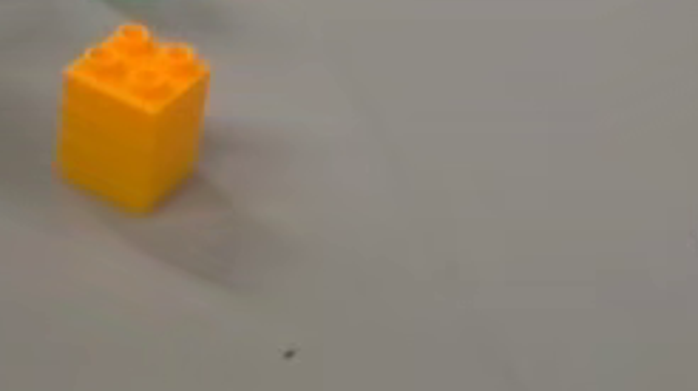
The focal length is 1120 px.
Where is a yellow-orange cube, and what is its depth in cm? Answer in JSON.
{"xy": [134, 94], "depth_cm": 32.1}
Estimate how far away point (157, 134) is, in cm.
32.5
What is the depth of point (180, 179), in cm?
34.9
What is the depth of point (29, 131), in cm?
35.8
